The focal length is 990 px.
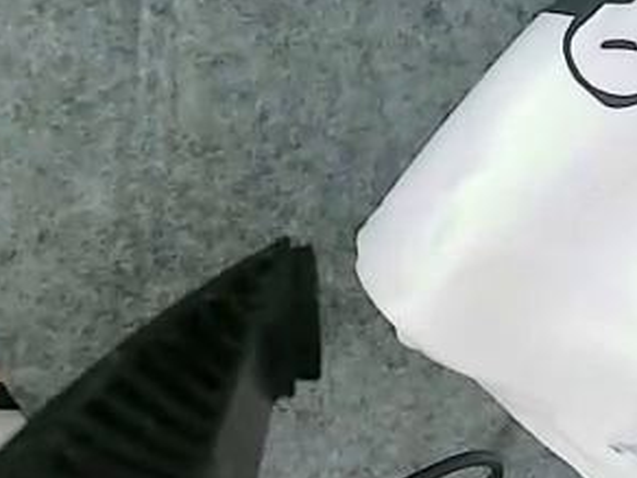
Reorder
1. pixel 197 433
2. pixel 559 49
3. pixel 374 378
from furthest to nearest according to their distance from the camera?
pixel 374 378
pixel 559 49
pixel 197 433

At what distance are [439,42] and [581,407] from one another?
105 mm

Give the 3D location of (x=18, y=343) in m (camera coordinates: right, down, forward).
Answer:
(-0.079, 0.027, 0.273)

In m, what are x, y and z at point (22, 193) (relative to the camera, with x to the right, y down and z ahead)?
(-0.075, -0.012, 0.259)

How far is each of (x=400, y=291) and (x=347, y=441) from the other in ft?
0.228

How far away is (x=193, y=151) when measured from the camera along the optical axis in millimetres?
258

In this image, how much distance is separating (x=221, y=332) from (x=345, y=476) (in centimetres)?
19.4

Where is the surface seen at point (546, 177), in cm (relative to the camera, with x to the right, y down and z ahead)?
(5.7, -1.5, 24.3)

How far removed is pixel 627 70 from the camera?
0.779 ft

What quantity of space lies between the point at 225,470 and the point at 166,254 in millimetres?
168

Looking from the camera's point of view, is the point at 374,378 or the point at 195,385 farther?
the point at 374,378

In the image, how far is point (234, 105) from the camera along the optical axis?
0.835 feet

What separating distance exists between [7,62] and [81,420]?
0.167 metres

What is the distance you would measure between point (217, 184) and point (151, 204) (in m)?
0.018

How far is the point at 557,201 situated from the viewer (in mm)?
246

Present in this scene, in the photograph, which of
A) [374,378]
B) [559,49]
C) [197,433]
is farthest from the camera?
[374,378]

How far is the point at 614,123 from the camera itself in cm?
24.2

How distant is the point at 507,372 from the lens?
26.1cm

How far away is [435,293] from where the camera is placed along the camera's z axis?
24.4cm

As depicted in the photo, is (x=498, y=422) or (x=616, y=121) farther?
(x=498, y=422)

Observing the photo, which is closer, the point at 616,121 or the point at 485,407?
the point at 616,121

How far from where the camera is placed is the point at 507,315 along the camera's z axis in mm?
253

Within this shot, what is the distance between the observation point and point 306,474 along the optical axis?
0.298 m
